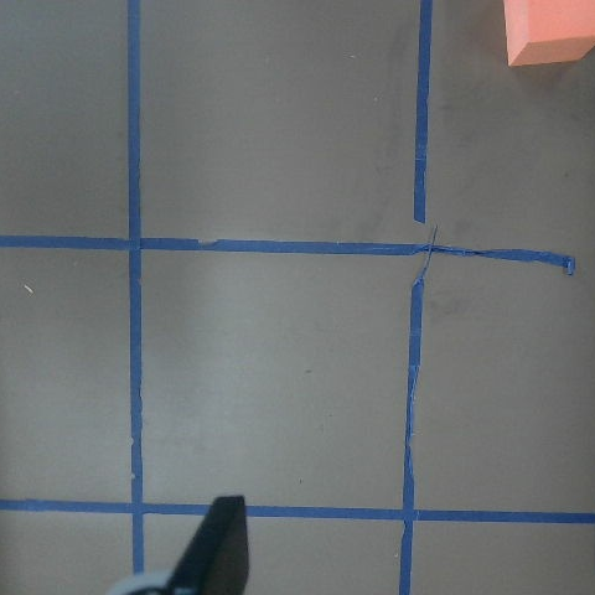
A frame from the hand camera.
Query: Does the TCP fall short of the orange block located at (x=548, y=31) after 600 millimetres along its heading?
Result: No
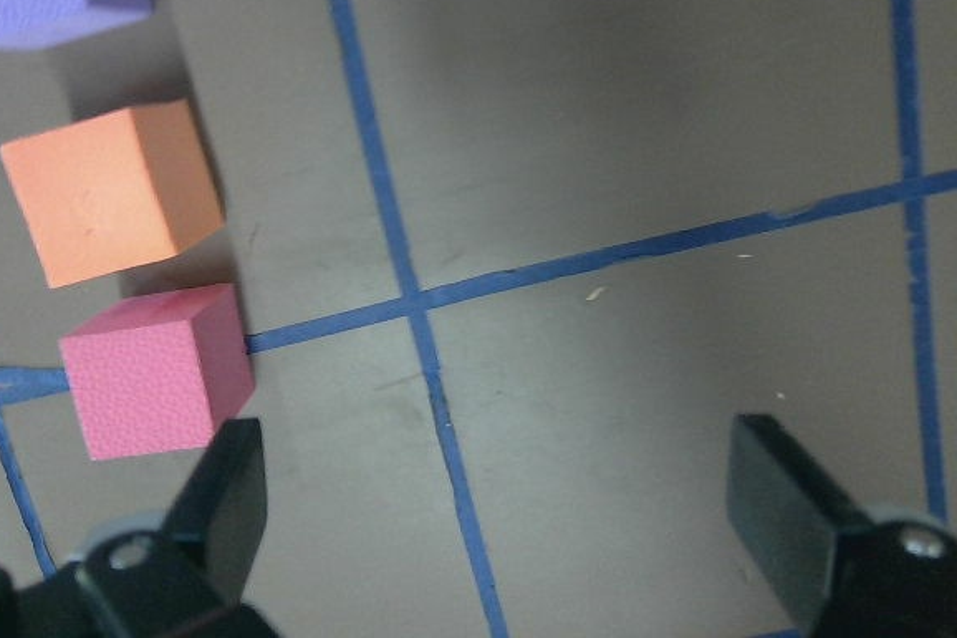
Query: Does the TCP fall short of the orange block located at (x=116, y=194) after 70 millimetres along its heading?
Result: Yes
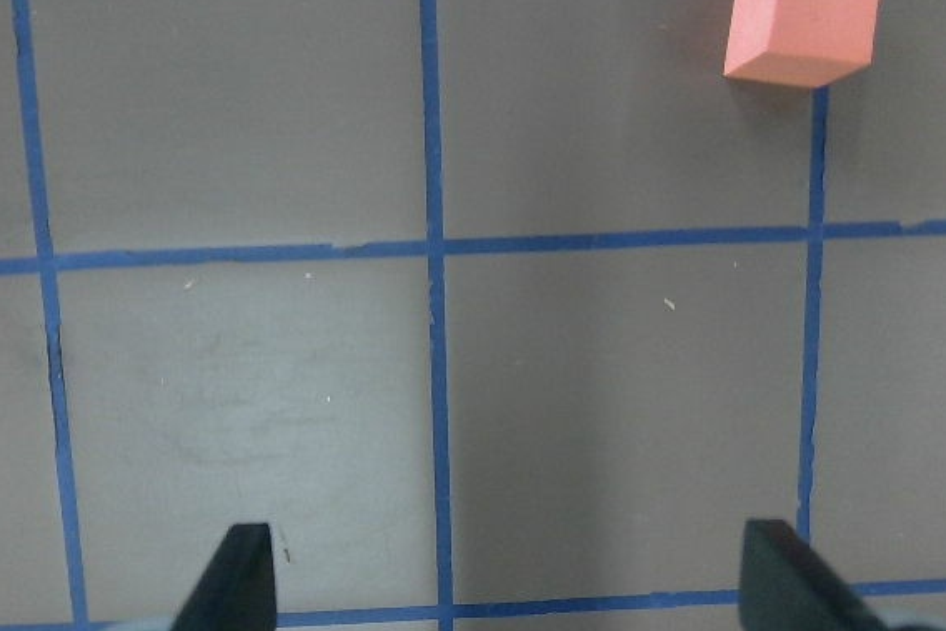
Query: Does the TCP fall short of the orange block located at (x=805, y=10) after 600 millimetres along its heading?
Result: No
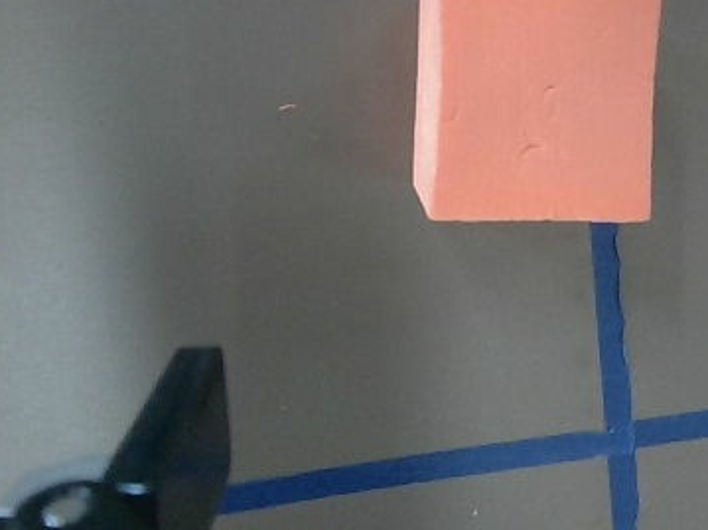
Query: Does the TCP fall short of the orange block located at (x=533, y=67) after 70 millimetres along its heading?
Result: Yes
